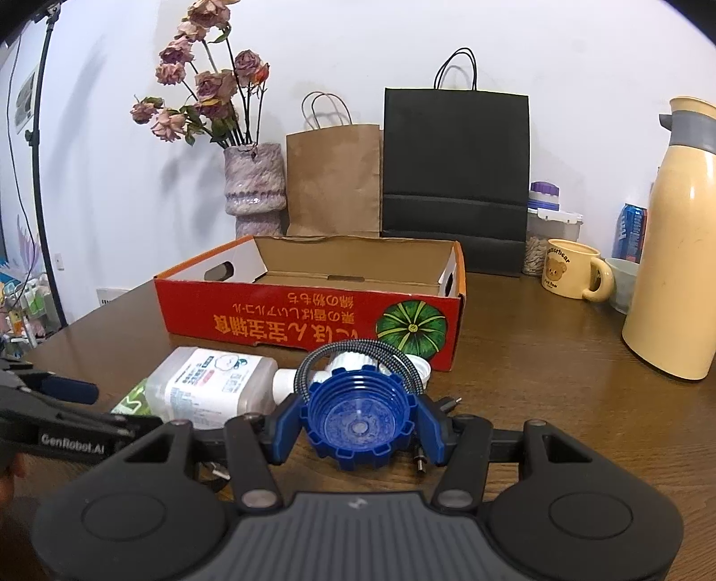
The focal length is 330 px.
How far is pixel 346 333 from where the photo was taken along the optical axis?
0.938ft

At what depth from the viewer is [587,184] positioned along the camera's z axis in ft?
1.706

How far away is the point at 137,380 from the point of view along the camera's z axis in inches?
10.48

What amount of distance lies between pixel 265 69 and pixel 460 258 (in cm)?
42.6

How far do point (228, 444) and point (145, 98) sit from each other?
2.751 feet

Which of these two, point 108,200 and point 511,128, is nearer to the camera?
point 511,128

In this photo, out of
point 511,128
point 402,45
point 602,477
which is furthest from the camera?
point 402,45

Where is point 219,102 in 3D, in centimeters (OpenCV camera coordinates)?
(-24.9, -39.2, 45.7)

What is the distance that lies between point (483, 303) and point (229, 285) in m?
0.314

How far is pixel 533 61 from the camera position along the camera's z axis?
439 millimetres

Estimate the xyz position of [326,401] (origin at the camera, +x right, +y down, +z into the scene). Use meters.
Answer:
(-0.014, 0.034, 0.139)

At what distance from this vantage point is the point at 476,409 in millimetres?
236

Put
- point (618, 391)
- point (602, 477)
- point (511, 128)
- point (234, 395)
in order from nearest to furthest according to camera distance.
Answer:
1. point (602, 477)
2. point (234, 395)
3. point (618, 391)
4. point (511, 128)

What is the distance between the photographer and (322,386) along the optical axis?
139mm

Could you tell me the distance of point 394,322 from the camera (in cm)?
26.9

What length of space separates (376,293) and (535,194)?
412 millimetres

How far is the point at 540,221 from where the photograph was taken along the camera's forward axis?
19.29 inches

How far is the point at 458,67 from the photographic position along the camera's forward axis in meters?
0.493

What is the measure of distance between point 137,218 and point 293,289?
0.921 metres

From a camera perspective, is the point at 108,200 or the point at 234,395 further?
the point at 108,200

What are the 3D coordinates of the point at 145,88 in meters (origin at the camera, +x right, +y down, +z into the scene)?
(-0.643, -0.706, 0.651)

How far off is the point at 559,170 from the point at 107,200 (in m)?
1.329

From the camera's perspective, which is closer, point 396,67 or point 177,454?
point 177,454
